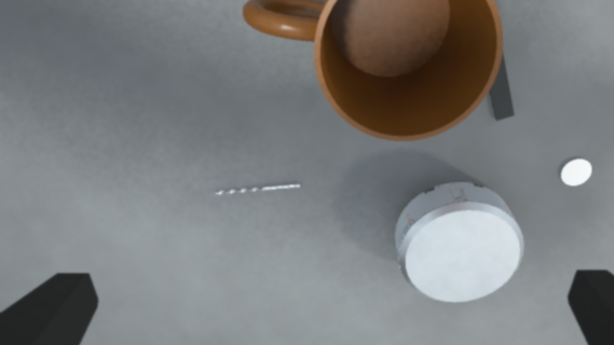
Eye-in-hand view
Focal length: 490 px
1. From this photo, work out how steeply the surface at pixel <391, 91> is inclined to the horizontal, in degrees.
86
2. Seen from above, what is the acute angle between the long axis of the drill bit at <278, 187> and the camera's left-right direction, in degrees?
8
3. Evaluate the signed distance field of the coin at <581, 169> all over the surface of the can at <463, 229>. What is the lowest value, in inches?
1.6
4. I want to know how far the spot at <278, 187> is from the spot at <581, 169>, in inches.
8.2
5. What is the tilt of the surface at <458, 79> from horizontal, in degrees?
88
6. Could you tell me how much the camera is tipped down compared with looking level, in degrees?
62
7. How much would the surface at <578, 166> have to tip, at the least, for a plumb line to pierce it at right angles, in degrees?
0
